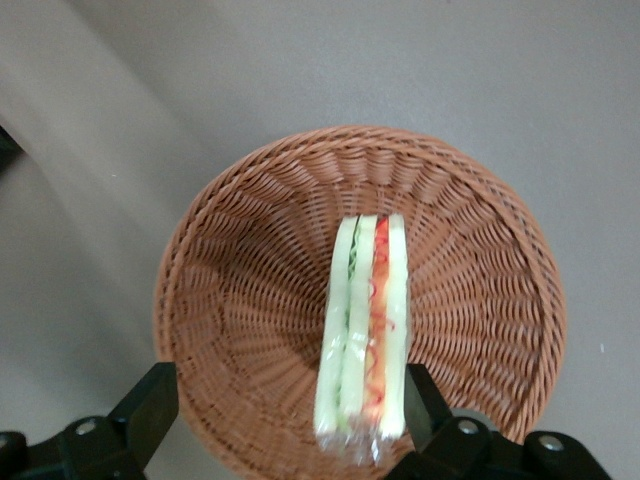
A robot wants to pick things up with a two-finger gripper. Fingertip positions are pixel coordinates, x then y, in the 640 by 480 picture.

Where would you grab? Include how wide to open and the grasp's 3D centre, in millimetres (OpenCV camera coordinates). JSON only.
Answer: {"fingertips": [[294, 358], [429, 369]], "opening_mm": 81, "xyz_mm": [23, 71, 232]}

